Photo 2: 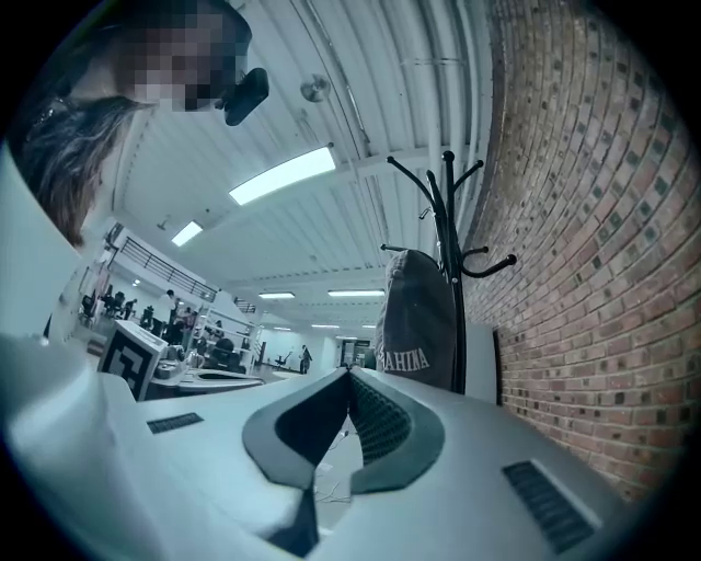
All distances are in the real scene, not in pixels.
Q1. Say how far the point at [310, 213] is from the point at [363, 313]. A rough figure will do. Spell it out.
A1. two hundred eighty-seven centimetres

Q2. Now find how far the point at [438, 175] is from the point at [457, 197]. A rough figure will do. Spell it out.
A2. thirty-six centimetres

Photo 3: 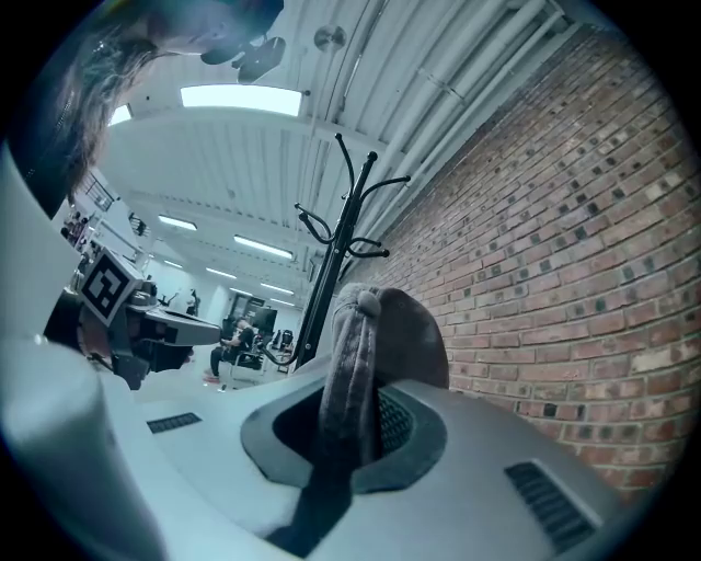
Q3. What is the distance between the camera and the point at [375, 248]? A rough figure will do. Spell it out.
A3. two hundred twenty-five centimetres

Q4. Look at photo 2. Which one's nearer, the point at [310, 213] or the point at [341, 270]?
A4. the point at [310, 213]

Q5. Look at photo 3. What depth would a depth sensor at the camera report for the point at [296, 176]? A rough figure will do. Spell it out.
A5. one hundred ninety-one centimetres

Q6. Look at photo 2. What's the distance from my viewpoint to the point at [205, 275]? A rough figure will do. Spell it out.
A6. four hundred thirty-eight centimetres

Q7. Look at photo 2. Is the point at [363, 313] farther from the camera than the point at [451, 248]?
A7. yes

